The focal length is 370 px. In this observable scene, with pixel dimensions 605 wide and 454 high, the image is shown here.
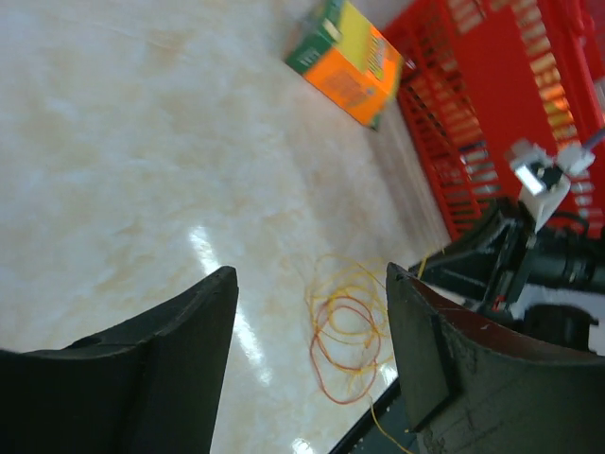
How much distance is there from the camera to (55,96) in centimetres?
29.2

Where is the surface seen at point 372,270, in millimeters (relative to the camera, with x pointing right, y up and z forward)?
(85, -56, 479)

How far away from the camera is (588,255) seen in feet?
1.115

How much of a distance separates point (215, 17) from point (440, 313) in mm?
407

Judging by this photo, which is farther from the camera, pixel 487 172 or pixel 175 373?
pixel 487 172

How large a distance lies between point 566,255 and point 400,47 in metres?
0.341

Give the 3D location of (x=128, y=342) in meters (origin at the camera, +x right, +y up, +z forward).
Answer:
(-0.036, -0.023, 0.073)

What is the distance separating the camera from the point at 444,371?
0.266 ft

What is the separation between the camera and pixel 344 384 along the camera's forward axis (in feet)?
1.399

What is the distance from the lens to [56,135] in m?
0.289

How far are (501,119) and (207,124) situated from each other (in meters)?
0.344

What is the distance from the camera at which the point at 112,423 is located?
6.2 cm

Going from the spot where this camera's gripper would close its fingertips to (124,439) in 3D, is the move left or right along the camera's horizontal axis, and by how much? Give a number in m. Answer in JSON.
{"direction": "left", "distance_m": 0.034}

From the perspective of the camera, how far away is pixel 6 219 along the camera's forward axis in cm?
26.4

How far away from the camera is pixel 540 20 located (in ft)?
1.214

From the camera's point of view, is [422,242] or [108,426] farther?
[422,242]

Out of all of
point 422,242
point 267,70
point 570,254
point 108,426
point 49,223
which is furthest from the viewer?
point 422,242

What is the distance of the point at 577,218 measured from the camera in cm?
41.3

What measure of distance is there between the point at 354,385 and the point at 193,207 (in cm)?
27.6

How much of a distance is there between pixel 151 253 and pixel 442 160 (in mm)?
413

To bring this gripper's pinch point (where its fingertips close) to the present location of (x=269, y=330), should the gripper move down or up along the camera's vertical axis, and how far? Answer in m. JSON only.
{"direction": "down", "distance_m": 0.086}

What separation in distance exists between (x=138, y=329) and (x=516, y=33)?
0.467 metres

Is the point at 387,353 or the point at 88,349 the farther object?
the point at 387,353

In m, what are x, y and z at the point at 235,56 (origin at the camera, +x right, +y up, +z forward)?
(-0.077, 0.186, 0.398)

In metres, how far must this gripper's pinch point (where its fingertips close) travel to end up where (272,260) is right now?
0.245

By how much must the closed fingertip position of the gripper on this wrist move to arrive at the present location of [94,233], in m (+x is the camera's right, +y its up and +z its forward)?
(-0.173, 0.015, 0.147)

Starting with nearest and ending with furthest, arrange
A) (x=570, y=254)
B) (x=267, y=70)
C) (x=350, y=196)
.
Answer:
(x=570, y=254) < (x=267, y=70) < (x=350, y=196)
